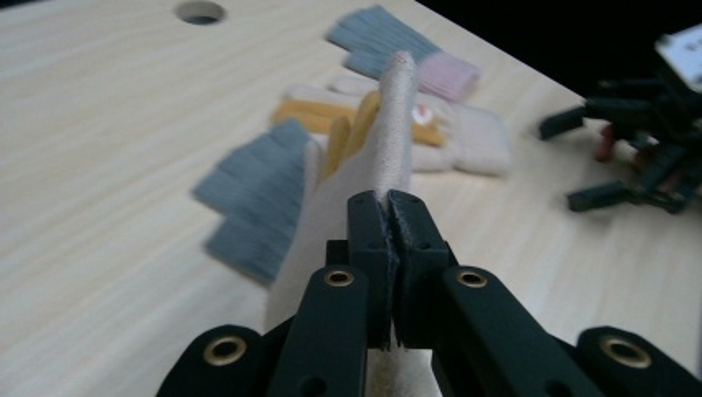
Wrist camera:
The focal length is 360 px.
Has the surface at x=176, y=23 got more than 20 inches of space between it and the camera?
nope
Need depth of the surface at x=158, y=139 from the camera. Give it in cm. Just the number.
26.5
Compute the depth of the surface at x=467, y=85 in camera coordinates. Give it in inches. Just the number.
13.8
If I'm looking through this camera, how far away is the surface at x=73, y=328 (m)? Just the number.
0.186
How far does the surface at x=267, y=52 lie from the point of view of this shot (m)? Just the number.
0.350
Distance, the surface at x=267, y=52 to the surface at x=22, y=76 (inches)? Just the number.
7.6
